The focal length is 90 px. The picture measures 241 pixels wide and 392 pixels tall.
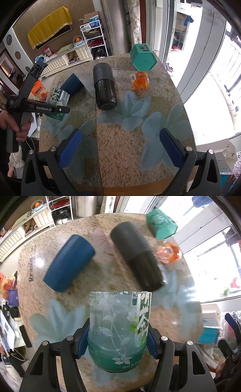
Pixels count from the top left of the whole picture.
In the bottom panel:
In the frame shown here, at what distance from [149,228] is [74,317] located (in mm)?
325

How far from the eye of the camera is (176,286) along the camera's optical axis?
22.0 cm

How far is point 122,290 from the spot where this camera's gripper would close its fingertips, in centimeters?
7.0

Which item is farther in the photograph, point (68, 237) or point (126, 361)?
point (68, 237)

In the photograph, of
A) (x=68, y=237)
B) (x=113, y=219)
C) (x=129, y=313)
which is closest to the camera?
(x=129, y=313)

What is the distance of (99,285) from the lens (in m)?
0.174

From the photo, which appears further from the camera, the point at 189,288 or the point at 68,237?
the point at 189,288

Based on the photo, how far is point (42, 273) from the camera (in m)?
0.148

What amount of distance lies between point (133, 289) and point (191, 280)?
0.239m

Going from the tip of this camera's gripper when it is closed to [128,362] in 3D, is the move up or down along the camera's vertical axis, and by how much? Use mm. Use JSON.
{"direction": "down", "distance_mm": 21}

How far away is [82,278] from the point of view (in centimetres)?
16.9

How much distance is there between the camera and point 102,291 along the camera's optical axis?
0.572 feet

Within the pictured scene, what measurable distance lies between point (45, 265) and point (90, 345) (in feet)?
0.643

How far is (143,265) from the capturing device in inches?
5.68

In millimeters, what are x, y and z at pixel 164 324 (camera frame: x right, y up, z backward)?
(111, -69, -197)

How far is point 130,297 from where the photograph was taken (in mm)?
61

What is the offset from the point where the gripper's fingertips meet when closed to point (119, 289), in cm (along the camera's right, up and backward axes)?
(0.2, 4.7, -5.1)

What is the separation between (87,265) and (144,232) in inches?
7.73

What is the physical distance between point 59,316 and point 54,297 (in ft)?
0.131

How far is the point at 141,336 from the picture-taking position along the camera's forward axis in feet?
0.227

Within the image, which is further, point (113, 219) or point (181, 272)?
point (181, 272)

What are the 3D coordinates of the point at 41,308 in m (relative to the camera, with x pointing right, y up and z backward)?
(-0.160, -0.026, -0.141)

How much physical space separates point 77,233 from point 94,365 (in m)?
0.307

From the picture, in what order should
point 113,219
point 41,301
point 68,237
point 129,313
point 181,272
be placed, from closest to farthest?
point 129,313, point 41,301, point 68,237, point 113,219, point 181,272

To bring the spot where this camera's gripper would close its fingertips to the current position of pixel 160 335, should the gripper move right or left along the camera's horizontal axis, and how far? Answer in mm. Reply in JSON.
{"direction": "right", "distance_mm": 41}

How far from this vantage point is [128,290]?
0.186 metres

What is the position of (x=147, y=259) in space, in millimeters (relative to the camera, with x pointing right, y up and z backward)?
(46, 59, -138)
